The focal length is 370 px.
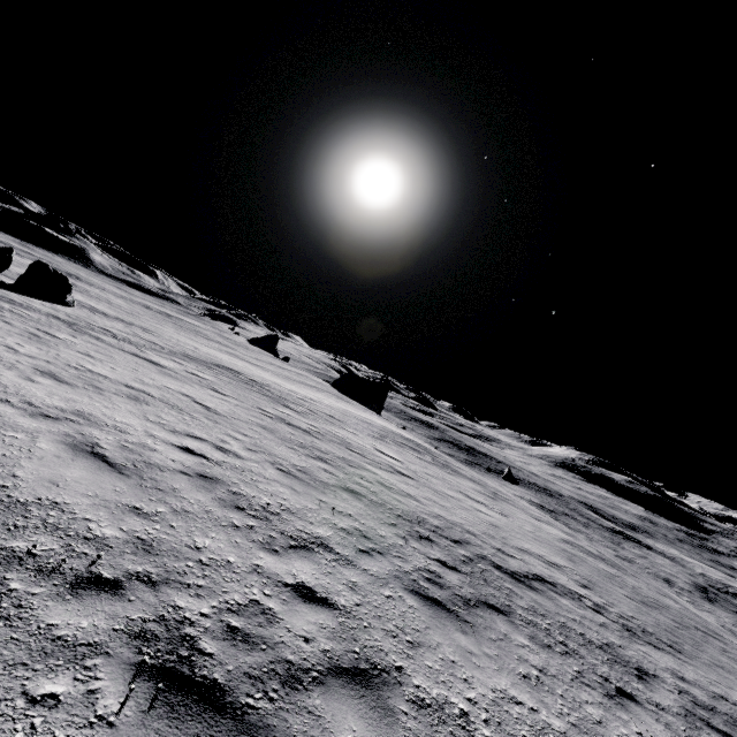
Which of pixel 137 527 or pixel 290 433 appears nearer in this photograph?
pixel 137 527

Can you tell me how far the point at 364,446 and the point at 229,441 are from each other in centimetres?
920

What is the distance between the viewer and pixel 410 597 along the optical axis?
5.79 m

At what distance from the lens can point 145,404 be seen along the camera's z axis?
915 centimetres

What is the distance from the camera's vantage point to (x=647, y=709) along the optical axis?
5910 mm

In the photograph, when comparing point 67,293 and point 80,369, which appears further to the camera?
point 67,293

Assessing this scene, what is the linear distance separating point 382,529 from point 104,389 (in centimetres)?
738

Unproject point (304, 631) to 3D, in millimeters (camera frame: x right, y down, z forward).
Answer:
(-698, 2873, 4023)

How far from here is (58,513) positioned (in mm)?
4082

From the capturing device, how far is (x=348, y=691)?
3.53m

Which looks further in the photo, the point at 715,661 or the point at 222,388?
the point at 222,388

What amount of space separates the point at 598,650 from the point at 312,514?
622 cm

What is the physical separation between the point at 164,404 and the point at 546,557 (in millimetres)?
13345

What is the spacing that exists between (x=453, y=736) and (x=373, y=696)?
2.81 ft

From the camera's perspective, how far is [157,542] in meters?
4.33

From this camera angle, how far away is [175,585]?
12.6 feet

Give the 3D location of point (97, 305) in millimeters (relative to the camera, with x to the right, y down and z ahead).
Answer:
(-26678, -6174, 36250)

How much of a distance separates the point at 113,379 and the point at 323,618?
9.08 m

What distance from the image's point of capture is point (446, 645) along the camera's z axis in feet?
16.4

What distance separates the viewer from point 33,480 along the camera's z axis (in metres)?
4.42

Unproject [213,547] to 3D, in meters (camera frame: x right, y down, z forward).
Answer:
(-1.98, 2.29, 4.72)

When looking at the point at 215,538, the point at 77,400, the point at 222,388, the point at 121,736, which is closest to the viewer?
the point at 121,736

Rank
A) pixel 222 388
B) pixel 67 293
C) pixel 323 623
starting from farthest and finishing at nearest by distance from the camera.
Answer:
pixel 67 293 → pixel 222 388 → pixel 323 623
